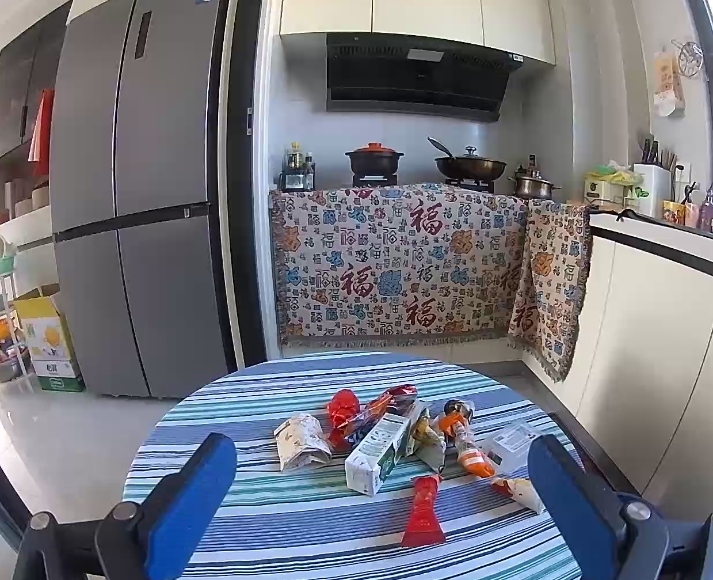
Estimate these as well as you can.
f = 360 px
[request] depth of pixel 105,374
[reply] approximately 1172 mm
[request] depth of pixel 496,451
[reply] approximately 418 mm
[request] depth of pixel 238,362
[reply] approximately 1206 mm
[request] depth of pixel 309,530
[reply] approximately 320 mm
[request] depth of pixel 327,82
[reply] approximately 1508 mm
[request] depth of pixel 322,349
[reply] approximately 1280 mm
